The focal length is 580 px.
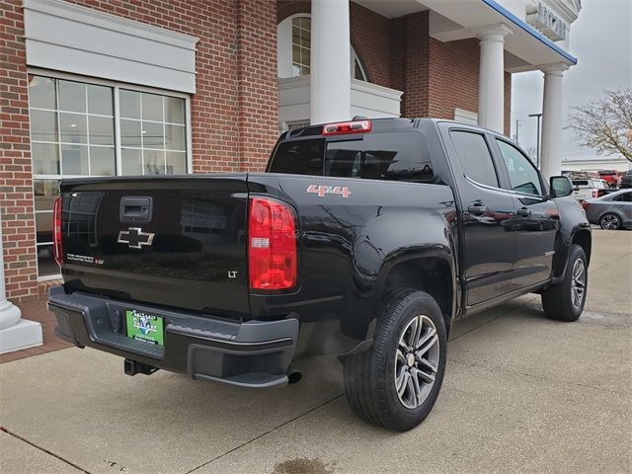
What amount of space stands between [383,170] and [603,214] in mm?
17607

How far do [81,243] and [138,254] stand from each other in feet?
1.84

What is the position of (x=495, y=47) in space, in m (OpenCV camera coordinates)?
(3.83, -4.04, 12.47)

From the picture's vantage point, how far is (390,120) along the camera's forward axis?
4.24m

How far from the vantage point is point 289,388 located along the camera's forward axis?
163 inches

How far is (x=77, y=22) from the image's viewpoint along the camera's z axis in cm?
675

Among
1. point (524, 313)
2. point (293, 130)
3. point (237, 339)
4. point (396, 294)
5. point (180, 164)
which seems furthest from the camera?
point (180, 164)

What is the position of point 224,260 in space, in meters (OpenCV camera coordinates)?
(-0.43, 0.11, 2.78)

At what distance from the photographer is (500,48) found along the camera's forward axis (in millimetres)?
12523

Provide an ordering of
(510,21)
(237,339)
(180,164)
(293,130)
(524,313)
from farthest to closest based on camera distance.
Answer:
(510,21) > (180,164) > (524,313) > (293,130) > (237,339)

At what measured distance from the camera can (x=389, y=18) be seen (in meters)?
14.2

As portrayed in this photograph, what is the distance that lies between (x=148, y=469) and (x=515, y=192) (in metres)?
3.61

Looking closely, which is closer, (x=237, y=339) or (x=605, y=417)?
(x=237, y=339)

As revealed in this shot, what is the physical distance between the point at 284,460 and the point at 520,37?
43.8ft

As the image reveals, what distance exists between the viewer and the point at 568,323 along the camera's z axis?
6.09m

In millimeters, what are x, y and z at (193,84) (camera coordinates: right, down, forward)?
(-1705, -2116, 8094)

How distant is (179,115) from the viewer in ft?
27.0

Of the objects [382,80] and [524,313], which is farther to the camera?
[382,80]

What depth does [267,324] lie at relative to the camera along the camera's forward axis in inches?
105

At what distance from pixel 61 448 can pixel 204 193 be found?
5.53ft

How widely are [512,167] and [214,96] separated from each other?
15.8 ft

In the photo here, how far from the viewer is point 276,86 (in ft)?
30.8

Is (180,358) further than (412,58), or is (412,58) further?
(412,58)
